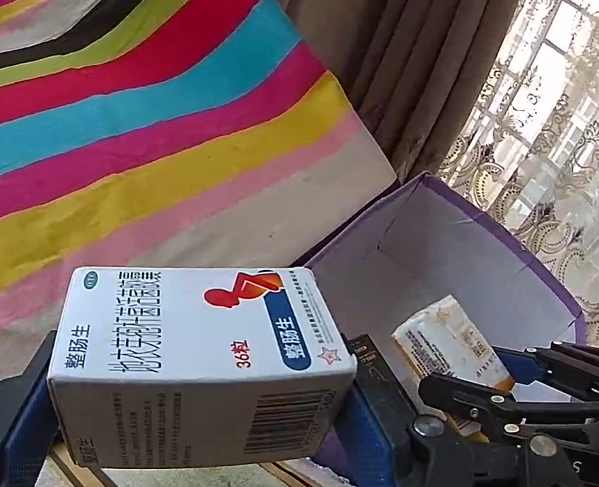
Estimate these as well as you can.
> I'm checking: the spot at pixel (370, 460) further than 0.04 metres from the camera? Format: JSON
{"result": true}
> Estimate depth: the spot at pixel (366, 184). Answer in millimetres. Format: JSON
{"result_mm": 380}
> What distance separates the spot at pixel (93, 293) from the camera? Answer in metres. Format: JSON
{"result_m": 0.093}
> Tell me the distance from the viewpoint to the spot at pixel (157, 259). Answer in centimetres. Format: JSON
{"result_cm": 23.3}
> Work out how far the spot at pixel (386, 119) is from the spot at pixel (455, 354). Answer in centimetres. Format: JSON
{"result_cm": 88.4}
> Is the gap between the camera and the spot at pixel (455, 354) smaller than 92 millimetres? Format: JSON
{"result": false}
